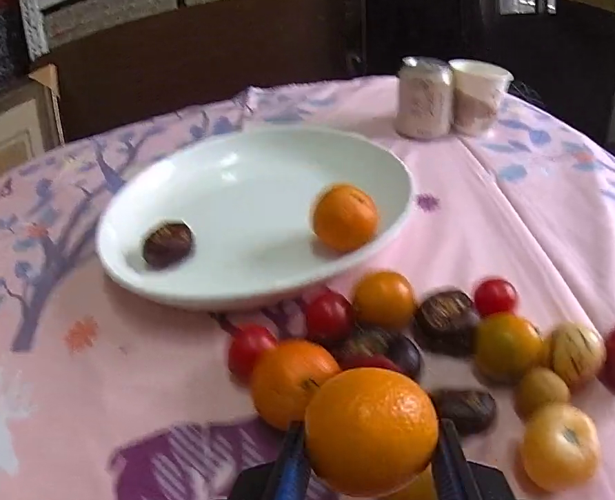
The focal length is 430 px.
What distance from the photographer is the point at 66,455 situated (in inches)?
7.84

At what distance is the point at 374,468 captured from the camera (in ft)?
0.30

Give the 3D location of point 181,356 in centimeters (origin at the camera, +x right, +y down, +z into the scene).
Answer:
(-7.9, 6.3, 24.9)

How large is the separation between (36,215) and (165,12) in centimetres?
82.0

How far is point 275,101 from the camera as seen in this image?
0.60 m

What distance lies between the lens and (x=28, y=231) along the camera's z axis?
0.40 metres

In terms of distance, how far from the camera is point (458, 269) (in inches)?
11.50

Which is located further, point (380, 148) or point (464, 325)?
point (380, 148)

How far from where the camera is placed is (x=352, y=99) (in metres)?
0.59

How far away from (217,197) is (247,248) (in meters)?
0.09

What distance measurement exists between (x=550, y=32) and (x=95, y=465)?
1.50 metres

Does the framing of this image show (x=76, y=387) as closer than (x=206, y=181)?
Yes

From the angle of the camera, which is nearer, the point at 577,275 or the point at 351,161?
the point at 577,275

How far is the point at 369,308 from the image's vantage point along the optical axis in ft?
0.77

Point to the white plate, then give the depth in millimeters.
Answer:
(209, 185), 401 millimeters

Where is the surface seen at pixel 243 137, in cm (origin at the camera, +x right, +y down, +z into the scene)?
(-6.8, -11.9, 43.3)

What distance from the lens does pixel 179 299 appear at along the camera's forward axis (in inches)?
9.42

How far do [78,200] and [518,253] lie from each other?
17.64 inches
